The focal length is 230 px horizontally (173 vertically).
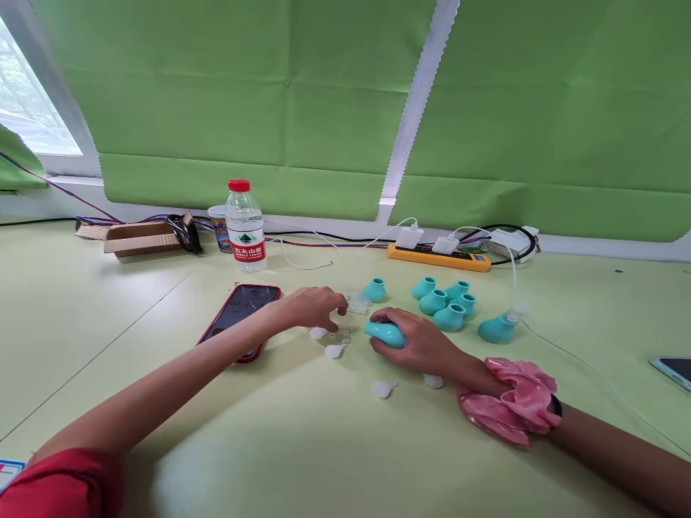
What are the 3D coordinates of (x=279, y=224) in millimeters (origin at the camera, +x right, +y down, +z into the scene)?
(-171, -117, 572)

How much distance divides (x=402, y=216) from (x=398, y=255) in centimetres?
14.2

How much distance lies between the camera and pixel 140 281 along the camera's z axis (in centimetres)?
38.3

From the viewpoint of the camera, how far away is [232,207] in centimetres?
35.5

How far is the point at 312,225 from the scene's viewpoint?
0.589 meters

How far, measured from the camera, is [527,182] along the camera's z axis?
538 millimetres

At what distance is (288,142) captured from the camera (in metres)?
0.483

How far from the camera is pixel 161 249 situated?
0.474 meters

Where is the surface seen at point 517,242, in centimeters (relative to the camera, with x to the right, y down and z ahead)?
(39.4, -5.0, 58.5)

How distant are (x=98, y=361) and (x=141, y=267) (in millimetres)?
266

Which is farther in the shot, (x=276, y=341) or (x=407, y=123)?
(x=407, y=123)

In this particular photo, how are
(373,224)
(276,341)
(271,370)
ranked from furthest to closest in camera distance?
(373,224) → (276,341) → (271,370)

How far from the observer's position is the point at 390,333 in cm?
28.9

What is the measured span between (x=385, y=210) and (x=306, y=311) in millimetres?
442

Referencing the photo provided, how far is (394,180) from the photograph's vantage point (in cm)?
54.9

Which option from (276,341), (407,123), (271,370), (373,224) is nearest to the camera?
(271,370)

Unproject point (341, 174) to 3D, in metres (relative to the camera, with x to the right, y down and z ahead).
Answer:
(-0.011, -0.258, 0.537)

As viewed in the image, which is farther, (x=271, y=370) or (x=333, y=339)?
(x=333, y=339)

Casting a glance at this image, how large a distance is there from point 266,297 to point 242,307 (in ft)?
0.140

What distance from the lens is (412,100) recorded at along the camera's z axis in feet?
1.529

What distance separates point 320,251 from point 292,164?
27.3cm

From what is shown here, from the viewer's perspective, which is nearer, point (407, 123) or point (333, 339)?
point (333, 339)

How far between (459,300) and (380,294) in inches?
4.83
